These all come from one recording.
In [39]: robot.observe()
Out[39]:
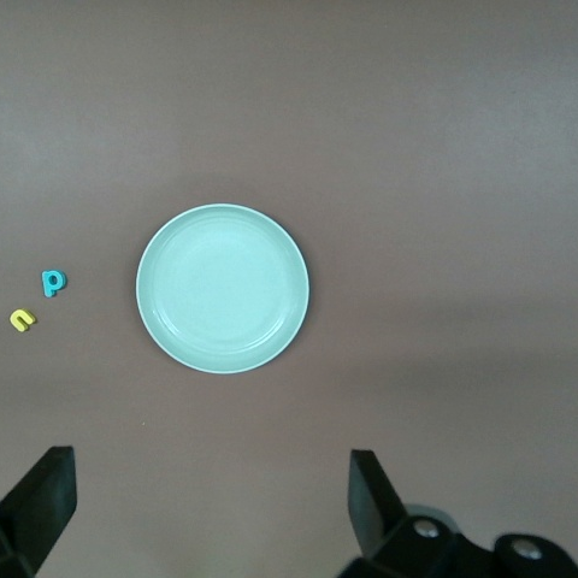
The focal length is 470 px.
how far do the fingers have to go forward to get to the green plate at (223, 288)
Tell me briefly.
397 millimeters or so.
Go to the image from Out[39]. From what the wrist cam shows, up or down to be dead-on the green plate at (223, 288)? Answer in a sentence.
It's up.
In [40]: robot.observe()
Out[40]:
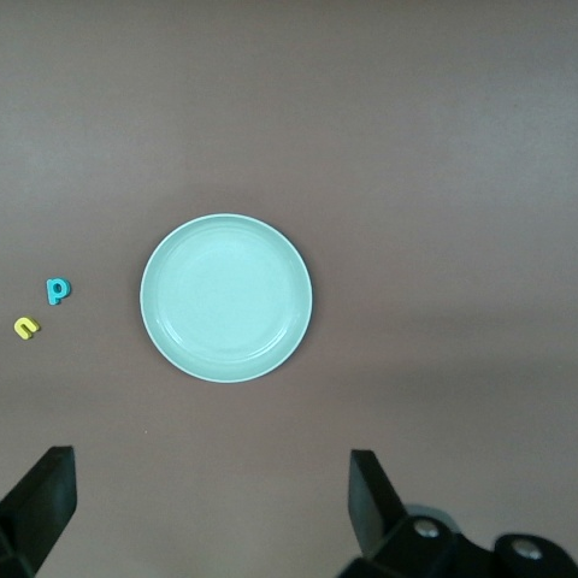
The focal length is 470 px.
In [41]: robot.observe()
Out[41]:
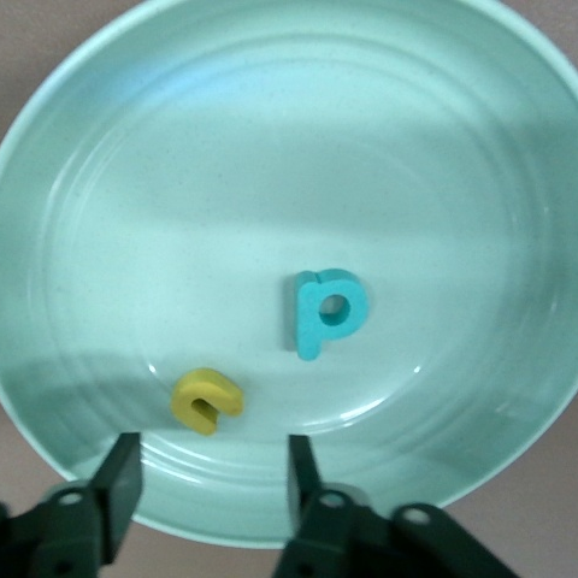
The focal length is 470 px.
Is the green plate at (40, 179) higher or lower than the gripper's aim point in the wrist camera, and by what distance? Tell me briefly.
94 millimeters up in the tool frame.
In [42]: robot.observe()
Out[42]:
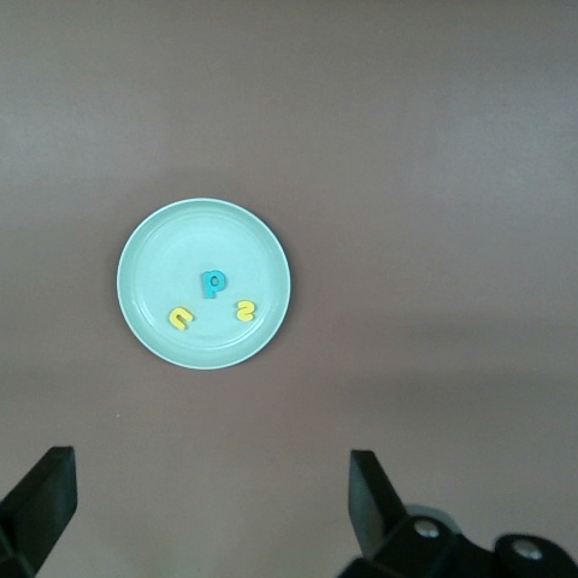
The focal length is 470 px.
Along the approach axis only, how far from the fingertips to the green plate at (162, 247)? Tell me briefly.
391 millimeters ahead.
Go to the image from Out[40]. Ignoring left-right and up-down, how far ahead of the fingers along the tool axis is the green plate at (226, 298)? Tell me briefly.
Roughly 398 millimeters.
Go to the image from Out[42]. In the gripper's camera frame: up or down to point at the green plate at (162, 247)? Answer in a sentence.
Go up.
